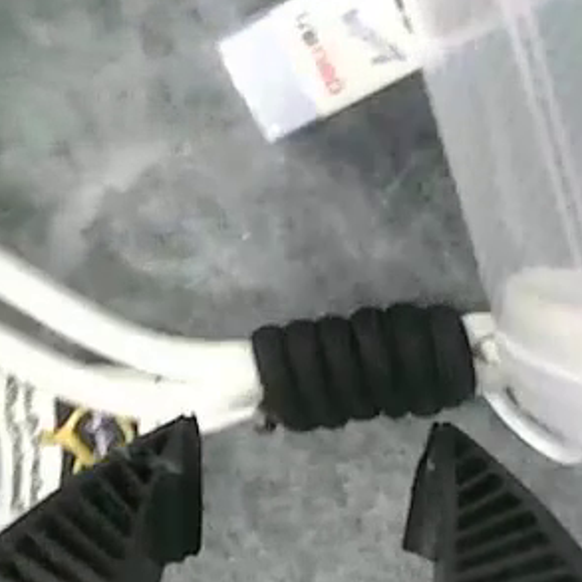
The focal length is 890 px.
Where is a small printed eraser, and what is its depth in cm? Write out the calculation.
Location: (324, 50)
Endpoints: (240, 92), (402, 8)
Span in pixels = √((402 - 240)² + (92 - 8)²) = 182 px
Actual span ≈ 2.6 cm
Depth = focal length · actual span / span in pixels = 890 · 2.6 / 182 = 12.7 cm
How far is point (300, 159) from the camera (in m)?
0.137
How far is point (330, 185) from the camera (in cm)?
13.8
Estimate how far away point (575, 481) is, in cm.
14.9
